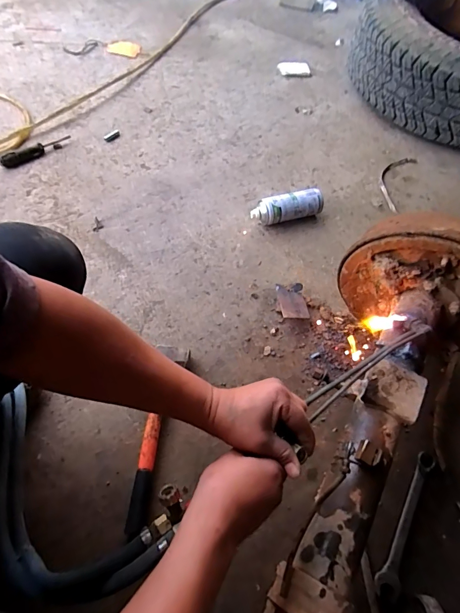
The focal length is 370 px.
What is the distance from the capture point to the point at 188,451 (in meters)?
0.686

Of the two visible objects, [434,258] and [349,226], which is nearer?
[434,258]

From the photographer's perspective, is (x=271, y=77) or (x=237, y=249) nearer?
(x=237, y=249)

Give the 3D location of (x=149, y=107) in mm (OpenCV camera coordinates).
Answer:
(-243, -602, 1127)

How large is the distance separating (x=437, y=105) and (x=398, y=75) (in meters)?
0.134

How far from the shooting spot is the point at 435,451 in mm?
689

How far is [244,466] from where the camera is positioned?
1.292ft

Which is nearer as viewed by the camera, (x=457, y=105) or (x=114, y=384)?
(x=114, y=384)

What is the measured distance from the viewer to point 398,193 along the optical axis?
104.2 cm

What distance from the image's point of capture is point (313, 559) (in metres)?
0.462

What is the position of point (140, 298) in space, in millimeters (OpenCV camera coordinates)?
(-197, -18, 821)

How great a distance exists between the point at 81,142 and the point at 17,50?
1.637 feet

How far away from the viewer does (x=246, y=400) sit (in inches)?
16.58

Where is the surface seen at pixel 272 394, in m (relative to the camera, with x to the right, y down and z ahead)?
(0.047, 0.099, 0.419)

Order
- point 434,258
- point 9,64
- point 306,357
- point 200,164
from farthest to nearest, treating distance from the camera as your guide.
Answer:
point 9,64 → point 200,164 → point 306,357 → point 434,258

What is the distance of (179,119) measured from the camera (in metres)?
1.112

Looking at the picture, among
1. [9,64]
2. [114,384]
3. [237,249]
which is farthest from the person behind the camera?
[9,64]

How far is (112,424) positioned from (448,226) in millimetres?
670

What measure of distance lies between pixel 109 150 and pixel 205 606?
103.2cm

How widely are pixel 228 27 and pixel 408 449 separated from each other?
1.470 m

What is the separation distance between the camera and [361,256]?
0.678 m

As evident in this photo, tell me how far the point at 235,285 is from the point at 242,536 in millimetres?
551

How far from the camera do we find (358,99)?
1.218 metres
